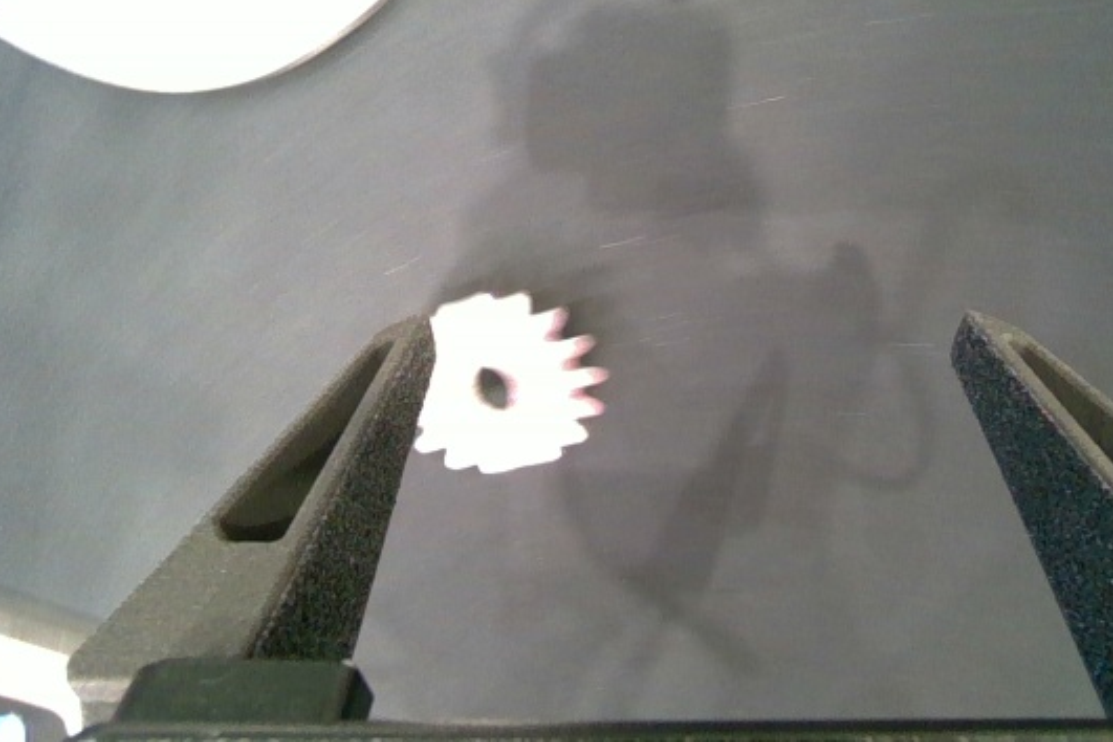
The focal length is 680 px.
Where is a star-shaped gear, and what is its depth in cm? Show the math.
Location: (510, 382)
Edge pixels: (502, 472), (524, 294)
Size in pixels = √((524 − 502)² + (472 − 294)²) = 179 px
Real size ≈ 4.9 cm
Distance from the camera = focal length × real size / size in pixels = 680 × 4.9 / 179 = 18.6 cm
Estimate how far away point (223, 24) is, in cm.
16.4
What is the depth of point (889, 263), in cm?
19.5
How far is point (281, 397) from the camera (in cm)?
21.2
